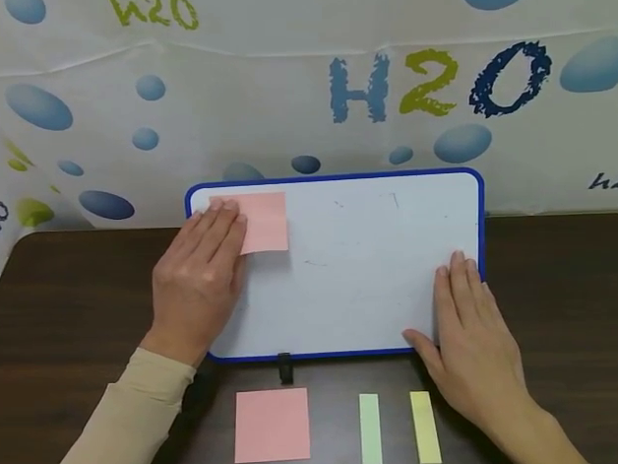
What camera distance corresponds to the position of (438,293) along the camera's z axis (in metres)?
0.470

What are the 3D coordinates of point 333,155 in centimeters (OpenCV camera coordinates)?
(2.6, -9.4, 52.8)

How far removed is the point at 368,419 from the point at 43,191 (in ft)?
1.782

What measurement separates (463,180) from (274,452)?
0.354 metres

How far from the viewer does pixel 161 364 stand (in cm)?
40.7

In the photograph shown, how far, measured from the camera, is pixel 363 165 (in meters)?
0.540

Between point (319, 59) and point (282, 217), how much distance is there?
166 millimetres

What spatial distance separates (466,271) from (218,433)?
31.2cm

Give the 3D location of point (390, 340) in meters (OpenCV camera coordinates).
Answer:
(0.086, 0.128, 0.496)

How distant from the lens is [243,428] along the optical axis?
1.566 feet

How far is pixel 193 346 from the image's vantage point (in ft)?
1.376

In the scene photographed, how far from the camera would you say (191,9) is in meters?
0.389

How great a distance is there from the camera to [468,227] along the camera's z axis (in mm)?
481

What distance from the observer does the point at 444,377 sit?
434 millimetres

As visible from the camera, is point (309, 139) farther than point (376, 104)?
Yes

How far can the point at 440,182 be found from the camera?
0.473 m

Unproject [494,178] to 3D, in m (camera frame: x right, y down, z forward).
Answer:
(0.242, -0.077, 0.624)

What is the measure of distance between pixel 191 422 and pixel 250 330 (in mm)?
124

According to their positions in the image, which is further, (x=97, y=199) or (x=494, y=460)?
(x=97, y=199)

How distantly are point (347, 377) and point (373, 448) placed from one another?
0.277 ft

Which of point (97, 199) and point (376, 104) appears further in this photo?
point (97, 199)
